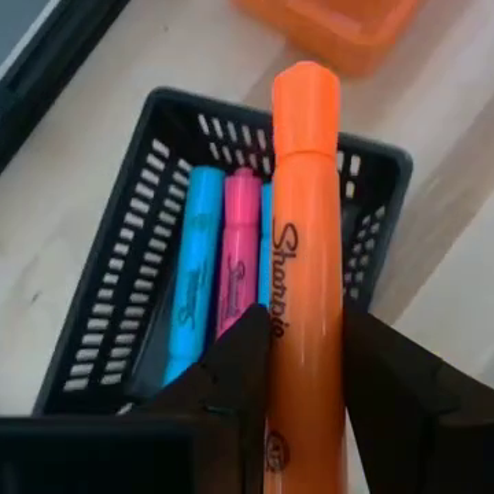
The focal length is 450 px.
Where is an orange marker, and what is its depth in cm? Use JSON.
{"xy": [305, 465], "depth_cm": 8.6}
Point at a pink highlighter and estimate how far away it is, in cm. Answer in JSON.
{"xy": [238, 295], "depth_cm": 20.0}
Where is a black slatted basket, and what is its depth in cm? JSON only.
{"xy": [195, 131], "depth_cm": 20.3}
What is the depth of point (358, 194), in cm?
20.4
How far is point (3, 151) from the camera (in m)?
0.25
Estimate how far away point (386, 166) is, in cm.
17.1
